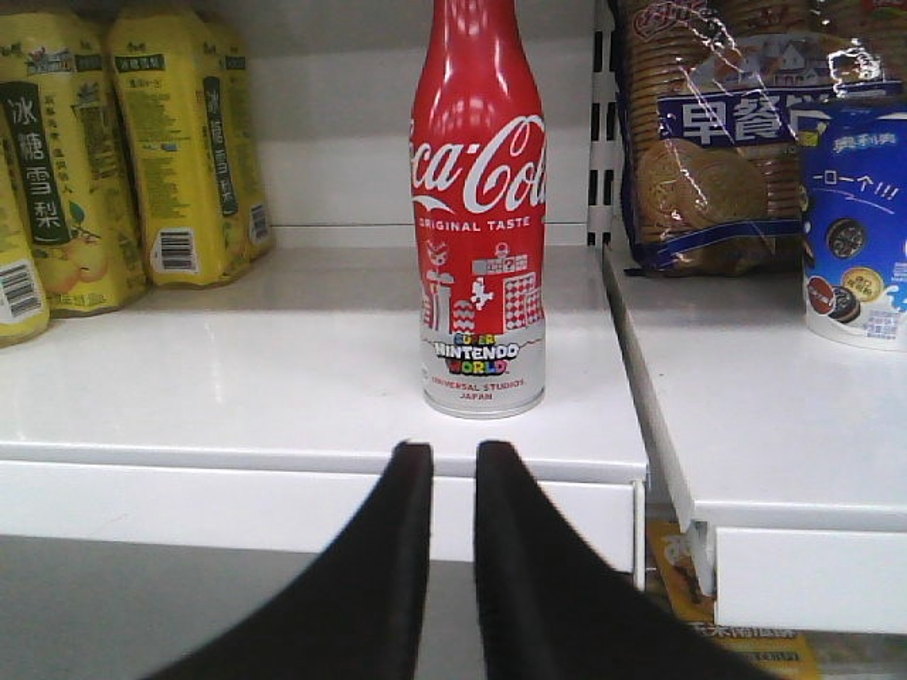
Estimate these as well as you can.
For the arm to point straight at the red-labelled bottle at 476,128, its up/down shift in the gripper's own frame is 0.04m up.
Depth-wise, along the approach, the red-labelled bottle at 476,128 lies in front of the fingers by 0.15m.
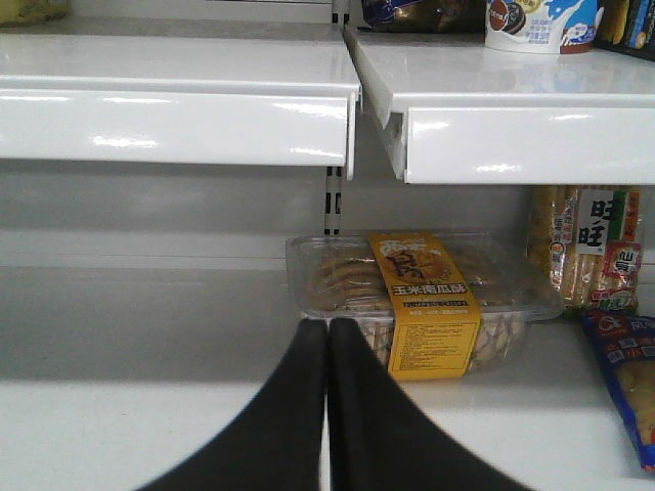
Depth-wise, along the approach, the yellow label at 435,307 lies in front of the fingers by 0.27m.
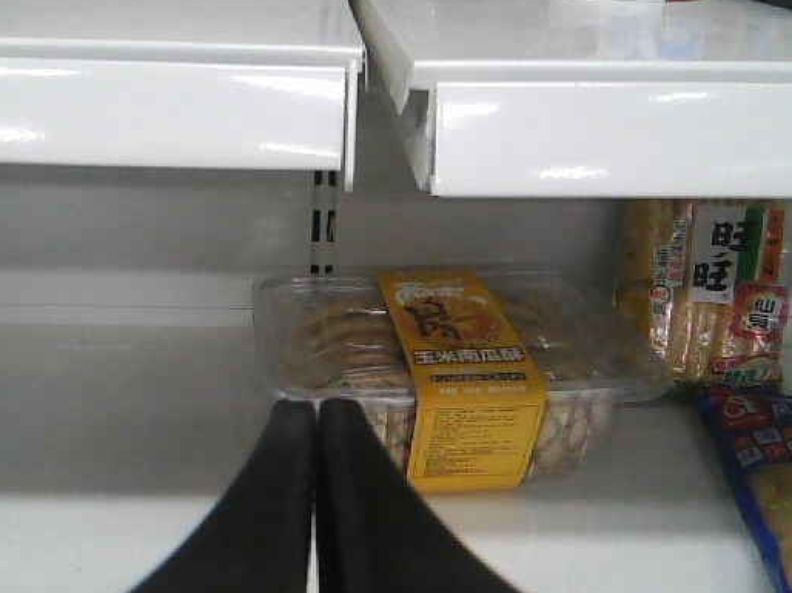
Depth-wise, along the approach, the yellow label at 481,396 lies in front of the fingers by 0.26m.
